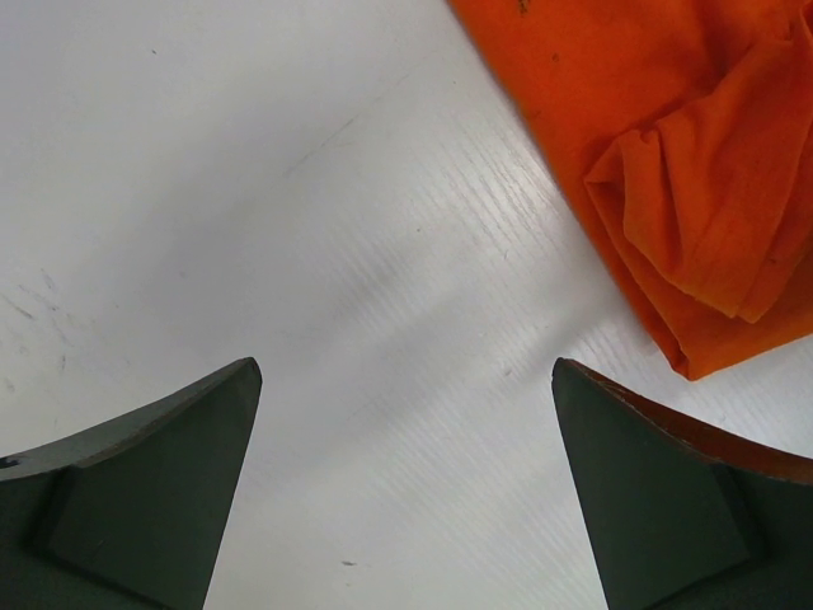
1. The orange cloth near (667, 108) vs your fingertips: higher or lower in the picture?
Higher
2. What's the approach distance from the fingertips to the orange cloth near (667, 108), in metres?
0.121 m
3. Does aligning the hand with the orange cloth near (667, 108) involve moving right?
Yes
